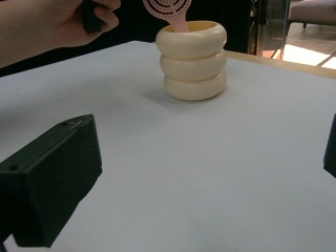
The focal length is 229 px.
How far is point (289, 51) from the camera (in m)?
2.78
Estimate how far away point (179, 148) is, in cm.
25.7
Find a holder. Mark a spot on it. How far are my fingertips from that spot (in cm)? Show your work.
Where the fingertips would meet: pixel (213, 139), depth ≈ 11.2 cm
Holder: pixel (192, 65), depth ≈ 31.5 cm
Forward = object depth - fingertip depth = 31.5 - 11.2 = 20.3 cm
Right of the fingertips ≈ -1.3 cm
Down from the fingertips ≈ -9.0 cm
Straight-line distance = √(forward² + right² + down²) = √(20.3² + (-1.3)² + (-9.0)²) = 22.2 cm
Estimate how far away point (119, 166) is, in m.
0.24
